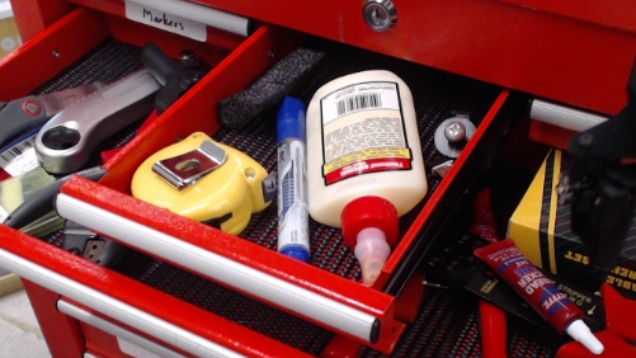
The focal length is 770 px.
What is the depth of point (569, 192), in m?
0.304
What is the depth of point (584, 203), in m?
0.317
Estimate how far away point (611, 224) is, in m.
0.309
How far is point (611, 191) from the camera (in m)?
0.297
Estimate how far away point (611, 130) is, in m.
0.298
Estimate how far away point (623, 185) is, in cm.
29.8
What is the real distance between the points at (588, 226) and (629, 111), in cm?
5.5
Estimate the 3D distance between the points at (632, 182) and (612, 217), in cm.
1.6
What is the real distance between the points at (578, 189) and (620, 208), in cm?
1.8
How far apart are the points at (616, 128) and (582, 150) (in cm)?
2.0
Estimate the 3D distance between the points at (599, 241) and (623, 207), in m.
0.020
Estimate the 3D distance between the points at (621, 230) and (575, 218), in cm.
2.9
